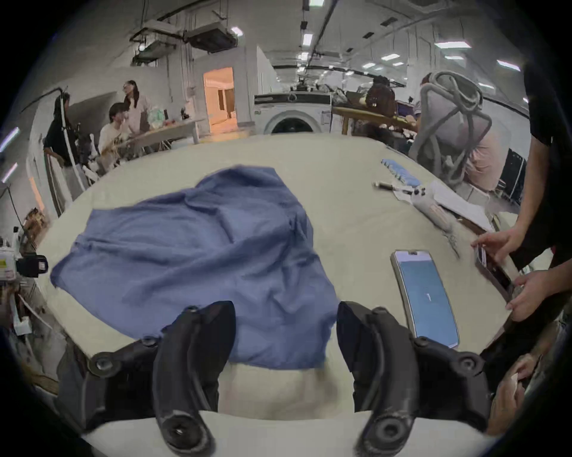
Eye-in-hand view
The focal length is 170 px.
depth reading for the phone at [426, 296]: 0.149m.
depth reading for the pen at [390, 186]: 0.350m.
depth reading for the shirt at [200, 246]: 0.222m.
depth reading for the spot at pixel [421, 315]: 0.135m.
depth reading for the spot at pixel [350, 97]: 1.148m.
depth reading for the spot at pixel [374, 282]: 0.183m.
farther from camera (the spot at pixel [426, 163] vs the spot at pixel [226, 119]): The spot at pixel [226, 119].
